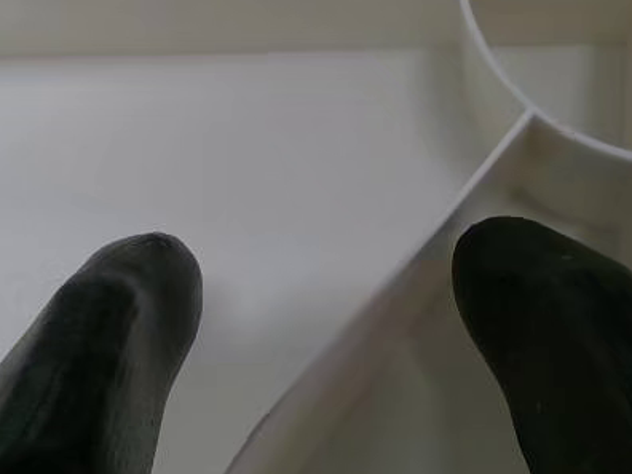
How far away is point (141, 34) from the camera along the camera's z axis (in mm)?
143

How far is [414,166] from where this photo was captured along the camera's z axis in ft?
0.41

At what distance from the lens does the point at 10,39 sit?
6.07 inches

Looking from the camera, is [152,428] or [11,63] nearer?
[152,428]

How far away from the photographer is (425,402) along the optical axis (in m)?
0.11

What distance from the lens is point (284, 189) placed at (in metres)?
0.13

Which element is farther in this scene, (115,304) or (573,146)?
(573,146)

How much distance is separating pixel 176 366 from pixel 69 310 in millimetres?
27

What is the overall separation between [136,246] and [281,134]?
0.05 metres

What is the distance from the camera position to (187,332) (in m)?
0.10

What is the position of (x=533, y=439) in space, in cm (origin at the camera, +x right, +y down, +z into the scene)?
(2.7, 2.5, 8.2)

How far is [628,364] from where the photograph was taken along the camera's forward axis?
65 millimetres

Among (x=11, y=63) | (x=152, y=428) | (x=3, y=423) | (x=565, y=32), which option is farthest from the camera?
(x=11, y=63)

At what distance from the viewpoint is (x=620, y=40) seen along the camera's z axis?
112 mm

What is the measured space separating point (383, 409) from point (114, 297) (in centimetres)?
5.3

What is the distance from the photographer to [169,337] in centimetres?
8.7

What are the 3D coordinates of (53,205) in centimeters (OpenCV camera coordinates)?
(-6.2, -0.8, 14.9)

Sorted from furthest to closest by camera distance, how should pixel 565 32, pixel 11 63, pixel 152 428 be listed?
pixel 11 63 > pixel 565 32 > pixel 152 428

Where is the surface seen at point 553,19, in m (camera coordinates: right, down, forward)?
(0.041, -0.037, 0.111)

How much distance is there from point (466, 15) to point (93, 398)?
0.277ft

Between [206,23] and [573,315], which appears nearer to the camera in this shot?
[573,315]

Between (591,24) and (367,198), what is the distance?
48 mm
